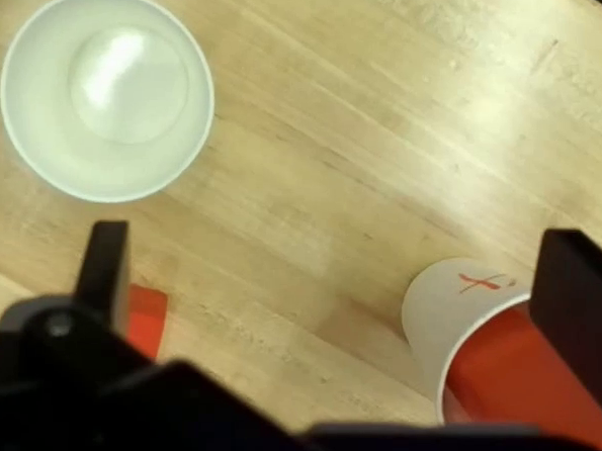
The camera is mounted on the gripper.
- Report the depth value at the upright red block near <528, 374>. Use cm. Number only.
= 28
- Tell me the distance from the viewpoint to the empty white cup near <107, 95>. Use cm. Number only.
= 32
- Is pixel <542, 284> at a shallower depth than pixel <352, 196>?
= yes
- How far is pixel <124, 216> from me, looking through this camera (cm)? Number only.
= 36
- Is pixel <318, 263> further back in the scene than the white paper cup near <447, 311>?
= yes
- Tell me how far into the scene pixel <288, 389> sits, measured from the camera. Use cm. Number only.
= 40
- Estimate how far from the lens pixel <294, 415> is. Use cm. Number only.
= 40
